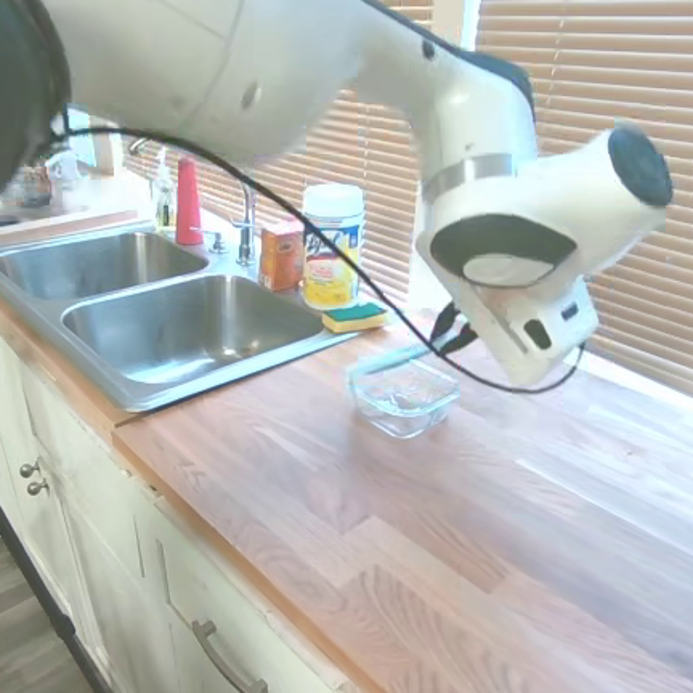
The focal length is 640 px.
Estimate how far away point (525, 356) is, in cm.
62.7
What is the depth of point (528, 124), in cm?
48.3
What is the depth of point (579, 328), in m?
0.579
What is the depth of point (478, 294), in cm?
63.9
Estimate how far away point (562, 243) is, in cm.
46.5
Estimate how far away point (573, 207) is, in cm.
45.1
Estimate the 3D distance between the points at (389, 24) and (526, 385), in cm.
36.7
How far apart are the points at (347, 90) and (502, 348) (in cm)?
37.0
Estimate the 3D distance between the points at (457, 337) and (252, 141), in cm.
43.4
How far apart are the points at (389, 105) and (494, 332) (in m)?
0.261
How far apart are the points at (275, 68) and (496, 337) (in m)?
0.413
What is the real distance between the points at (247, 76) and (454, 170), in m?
0.217
